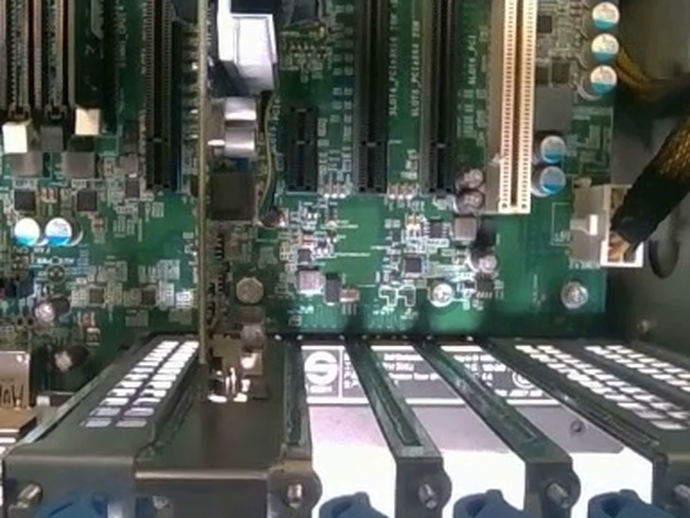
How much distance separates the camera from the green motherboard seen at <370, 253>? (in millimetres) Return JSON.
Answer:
{"value_mm": 218}
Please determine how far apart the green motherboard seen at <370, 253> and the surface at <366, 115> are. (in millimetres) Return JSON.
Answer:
{"value_mm": 42}
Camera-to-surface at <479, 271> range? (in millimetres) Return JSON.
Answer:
{"value_mm": 219}
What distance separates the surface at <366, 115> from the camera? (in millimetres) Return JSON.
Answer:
{"value_mm": 213}
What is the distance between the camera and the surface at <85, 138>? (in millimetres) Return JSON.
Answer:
{"value_mm": 206}
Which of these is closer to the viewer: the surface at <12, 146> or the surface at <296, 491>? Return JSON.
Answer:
{"value": "surface at <296, 491>"}
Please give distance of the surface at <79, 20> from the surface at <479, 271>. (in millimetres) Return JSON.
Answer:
{"value_mm": 139}
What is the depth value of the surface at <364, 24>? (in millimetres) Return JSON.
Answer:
{"value_mm": 211}
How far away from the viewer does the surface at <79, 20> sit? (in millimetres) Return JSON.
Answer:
{"value_mm": 197}
